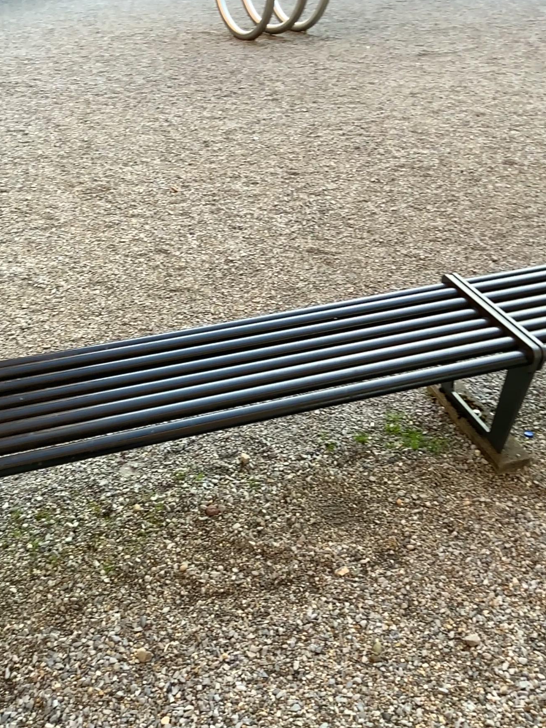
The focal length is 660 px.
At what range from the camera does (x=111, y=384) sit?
1850 mm

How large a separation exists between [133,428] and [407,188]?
132 inches

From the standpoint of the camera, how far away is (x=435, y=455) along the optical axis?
2.28 m

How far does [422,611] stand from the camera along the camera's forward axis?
1745 mm

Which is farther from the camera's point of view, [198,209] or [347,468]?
[198,209]

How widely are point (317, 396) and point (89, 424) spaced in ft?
1.97

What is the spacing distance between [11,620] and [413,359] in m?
1.32

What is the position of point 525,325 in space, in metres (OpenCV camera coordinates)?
(0.78, -0.12, 2.02)

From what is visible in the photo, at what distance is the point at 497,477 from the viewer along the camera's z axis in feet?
7.13

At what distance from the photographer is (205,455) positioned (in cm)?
228

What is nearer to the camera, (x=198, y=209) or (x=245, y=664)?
(x=245, y=664)

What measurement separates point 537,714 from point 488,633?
8.5 inches

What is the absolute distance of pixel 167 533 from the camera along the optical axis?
79.0 inches

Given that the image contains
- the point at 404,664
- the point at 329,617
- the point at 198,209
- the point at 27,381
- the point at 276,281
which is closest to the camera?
the point at 404,664

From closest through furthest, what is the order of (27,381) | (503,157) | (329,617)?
(329,617) < (27,381) < (503,157)

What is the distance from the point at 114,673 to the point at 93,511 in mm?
581

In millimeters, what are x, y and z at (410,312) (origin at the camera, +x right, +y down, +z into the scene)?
(455, -170, 2174)

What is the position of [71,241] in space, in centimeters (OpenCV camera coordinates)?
(-120, -73, 390)

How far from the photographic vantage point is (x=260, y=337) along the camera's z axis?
206 cm

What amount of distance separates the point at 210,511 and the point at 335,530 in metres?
0.39

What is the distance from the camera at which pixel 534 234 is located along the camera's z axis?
149 inches

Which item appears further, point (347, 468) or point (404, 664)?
point (347, 468)

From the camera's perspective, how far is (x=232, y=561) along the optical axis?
1903mm
